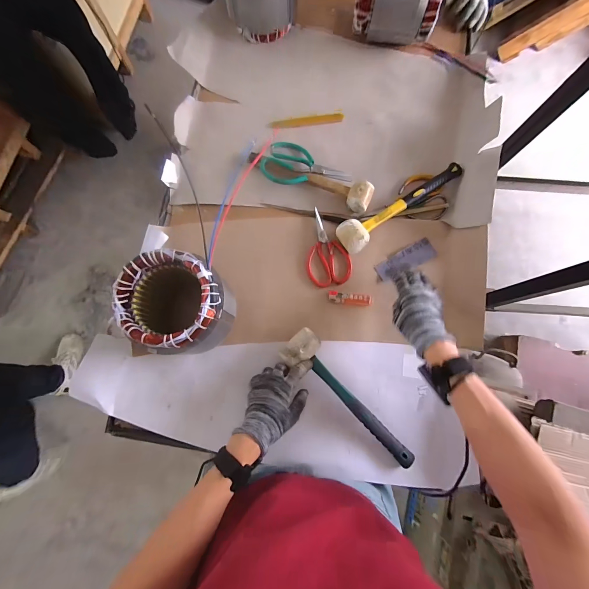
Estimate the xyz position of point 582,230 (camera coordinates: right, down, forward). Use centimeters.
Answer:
(119.2, -26.6, 118.8)

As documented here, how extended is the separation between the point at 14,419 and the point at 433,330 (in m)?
1.166

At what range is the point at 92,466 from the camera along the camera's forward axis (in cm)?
119.2

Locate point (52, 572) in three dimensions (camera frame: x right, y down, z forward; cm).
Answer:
(-89.9, 103.3, 107.0)

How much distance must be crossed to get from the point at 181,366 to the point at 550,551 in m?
0.514

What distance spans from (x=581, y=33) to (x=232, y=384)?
97.54 inches

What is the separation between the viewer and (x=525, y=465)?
0.308 meters

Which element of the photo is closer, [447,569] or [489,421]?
[489,421]

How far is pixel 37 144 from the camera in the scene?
1312 mm

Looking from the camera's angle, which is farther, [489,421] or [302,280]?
[302,280]

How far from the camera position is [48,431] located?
1141 millimetres

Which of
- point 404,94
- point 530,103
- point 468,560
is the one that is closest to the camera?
point 404,94

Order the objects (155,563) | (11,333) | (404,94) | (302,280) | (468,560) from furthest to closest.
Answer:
1. (11,333)
2. (468,560)
3. (404,94)
4. (302,280)
5. (155,563)

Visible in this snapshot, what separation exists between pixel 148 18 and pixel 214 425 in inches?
83.24

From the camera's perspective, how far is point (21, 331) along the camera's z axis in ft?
4.332

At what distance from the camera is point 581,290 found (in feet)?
4.711

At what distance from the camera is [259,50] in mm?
661

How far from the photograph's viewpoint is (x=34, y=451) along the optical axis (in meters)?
0.932

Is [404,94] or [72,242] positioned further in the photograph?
[72,242]

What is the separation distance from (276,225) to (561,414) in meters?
0.782

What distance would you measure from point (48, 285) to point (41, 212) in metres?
0.342

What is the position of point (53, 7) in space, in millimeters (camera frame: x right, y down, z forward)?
(-854, -1019, 1020)

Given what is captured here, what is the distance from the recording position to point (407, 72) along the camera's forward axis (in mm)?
625
